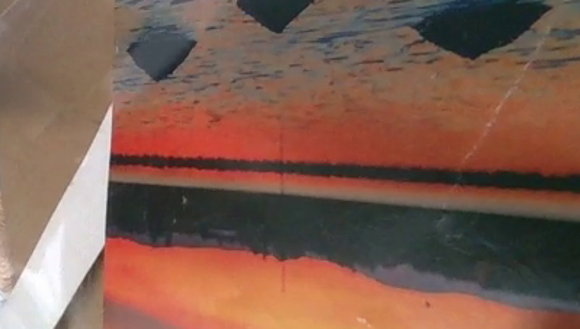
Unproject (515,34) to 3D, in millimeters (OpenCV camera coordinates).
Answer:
(33, -19, 100)

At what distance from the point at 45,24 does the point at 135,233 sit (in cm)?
7.8

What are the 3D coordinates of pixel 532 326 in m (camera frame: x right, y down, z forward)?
(0.036, 0.025, 0.100)

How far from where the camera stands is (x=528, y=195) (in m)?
0.10

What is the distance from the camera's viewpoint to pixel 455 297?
0.11 metres

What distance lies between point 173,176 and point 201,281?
0.087ft

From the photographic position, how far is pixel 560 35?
9.7cm

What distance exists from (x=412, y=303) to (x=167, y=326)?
0.224ft

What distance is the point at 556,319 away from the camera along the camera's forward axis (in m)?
0.10

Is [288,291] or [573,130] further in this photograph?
[288,291]

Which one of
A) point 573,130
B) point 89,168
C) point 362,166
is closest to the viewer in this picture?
point 573,130

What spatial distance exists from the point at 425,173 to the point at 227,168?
4.7 centimetres

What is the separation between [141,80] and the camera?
0.16 meters

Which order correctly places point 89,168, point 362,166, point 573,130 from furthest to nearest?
point 89,168, point 362,166, point 573,130

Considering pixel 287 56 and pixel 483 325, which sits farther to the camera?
pixel 287 56

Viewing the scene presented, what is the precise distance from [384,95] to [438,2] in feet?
0.06

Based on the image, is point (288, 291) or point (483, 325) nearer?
point (483, 325)

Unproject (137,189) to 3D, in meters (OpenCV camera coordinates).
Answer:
(-0.040, 0.007, 0.160)

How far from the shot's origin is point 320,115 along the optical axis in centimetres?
12.3

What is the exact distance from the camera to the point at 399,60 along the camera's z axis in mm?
112

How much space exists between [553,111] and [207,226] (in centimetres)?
7.7

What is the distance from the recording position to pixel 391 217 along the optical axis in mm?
114

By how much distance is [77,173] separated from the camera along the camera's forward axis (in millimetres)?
180
